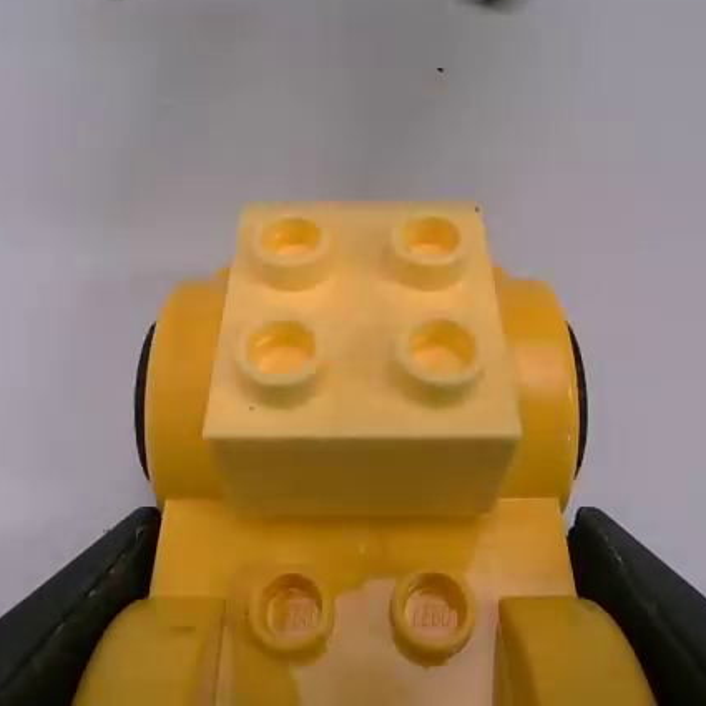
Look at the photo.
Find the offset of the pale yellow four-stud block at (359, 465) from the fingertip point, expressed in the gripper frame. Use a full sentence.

To land the fingertips on the pale yellow four-stud block, translate the gripper 0.0 cm left, 2.8 cm up and 1.5 cm back.

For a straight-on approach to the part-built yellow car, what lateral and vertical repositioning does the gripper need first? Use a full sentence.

The sideways and vertical offset from the gripper's axis to the part-built yellow car is 0.0 cm left and 1.2 cm up.

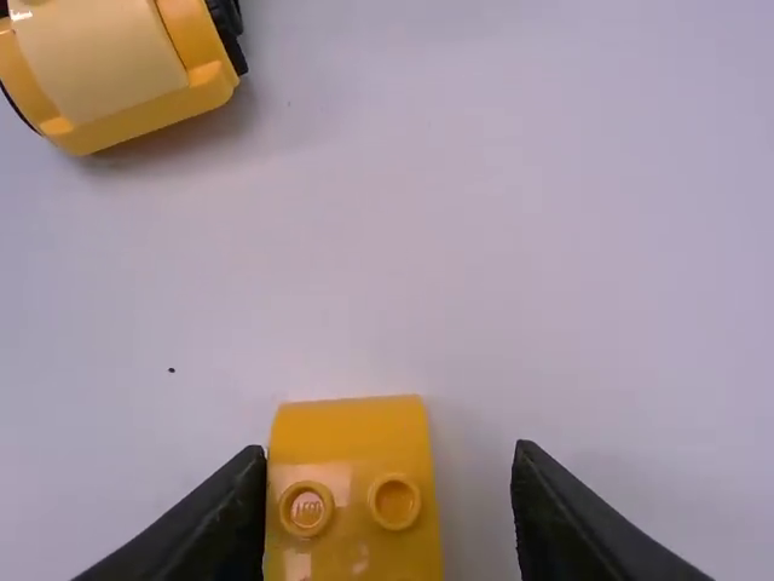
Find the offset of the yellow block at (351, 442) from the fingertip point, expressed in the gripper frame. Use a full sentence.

To land the fingertips on the yellow block at (351, 442), translate the gripper 0.8 cm left, 0.9 cm up and 0.2 cm back.

